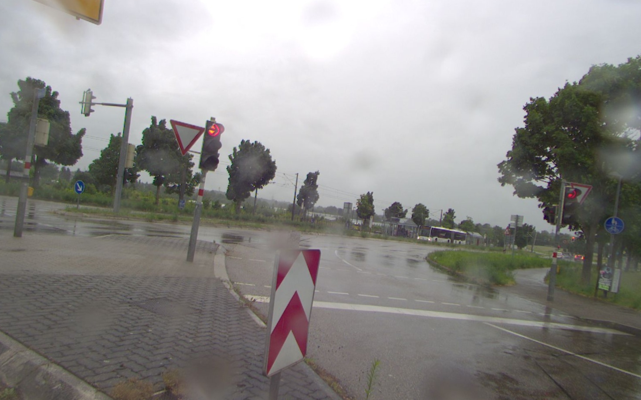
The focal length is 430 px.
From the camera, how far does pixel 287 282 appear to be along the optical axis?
9.75 meters

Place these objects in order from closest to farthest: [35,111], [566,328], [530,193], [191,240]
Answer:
[566,328] → [191,240] → [530,193] → [35,111]

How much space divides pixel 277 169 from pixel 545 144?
115 ft

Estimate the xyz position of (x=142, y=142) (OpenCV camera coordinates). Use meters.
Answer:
(-18.14, -5.61, 43.94)

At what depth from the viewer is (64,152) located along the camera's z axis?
37.6 m

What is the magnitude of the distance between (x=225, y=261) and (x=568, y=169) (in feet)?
45.7

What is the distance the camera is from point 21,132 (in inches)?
1367

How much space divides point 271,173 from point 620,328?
43.2 meters

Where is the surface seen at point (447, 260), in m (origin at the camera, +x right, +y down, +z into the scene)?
(6.34, 2.91, 21.51)

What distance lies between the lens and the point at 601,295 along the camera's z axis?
52.6ft

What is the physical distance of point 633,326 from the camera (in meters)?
10.1

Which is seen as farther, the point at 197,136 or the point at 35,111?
the point at 35,111

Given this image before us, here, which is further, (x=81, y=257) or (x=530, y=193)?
(x=530, y=193)

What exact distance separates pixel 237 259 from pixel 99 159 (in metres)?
51.3

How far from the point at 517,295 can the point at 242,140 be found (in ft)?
138

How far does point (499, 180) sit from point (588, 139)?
4.03 meters

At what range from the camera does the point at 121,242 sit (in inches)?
469

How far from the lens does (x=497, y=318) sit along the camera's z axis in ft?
29.7

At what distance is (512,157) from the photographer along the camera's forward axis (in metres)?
21.8

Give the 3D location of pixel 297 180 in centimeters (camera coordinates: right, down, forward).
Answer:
(-337, -264, 6274)

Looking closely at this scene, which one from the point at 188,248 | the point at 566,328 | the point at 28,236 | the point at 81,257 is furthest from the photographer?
the point at 188,248

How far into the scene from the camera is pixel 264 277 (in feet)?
32.0

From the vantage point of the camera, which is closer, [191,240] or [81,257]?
[81,257]
